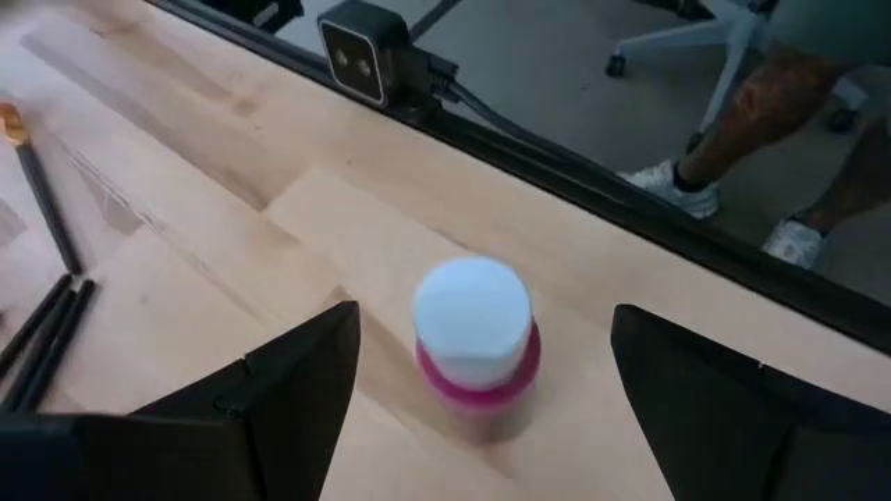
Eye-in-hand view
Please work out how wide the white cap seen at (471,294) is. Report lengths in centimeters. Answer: Somewhere near 2.7 cm.
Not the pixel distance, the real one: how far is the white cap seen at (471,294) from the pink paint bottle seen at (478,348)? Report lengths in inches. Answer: The distance is about 0.5 in.
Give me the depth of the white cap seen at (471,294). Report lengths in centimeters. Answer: That's 10.5 cm.
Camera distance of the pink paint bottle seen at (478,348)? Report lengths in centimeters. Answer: Maybe 10.0 cm.
